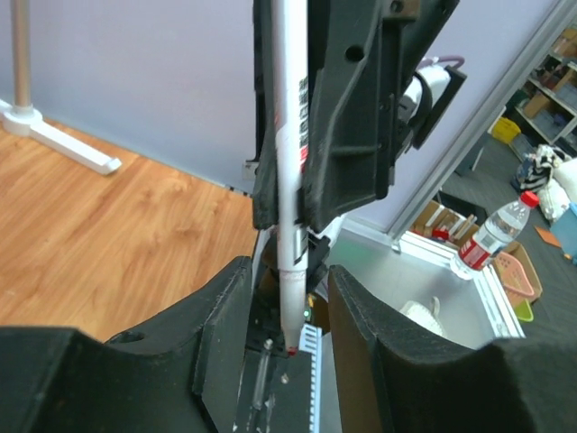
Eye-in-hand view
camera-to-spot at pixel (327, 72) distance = 0.16 m
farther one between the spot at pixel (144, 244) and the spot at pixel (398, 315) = the spot at pixel (144, 244)
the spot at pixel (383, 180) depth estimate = 0.19 m
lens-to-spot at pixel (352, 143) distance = 0.18 m
